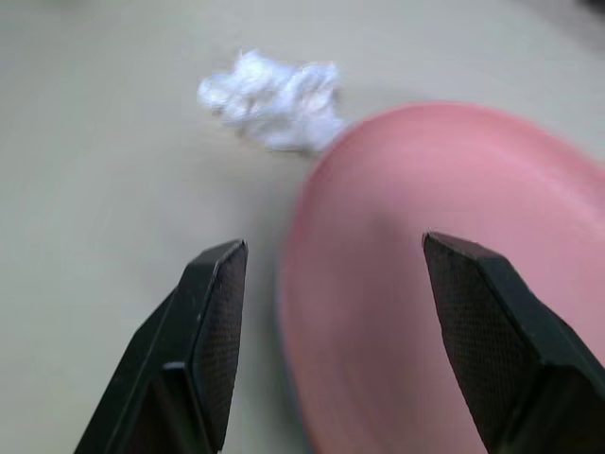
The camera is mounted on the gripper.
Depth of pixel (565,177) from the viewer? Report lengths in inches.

I'd say 8.2 in.

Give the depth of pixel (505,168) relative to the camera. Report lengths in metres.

About 0.204 m.

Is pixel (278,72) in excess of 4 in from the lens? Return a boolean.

True

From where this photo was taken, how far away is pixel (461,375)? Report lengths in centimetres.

It's roughly 8.0 cm from the lens.

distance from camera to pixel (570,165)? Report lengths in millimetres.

The depth is 207 mm.

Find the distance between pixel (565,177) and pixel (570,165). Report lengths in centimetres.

Approximately 0.7 cm.

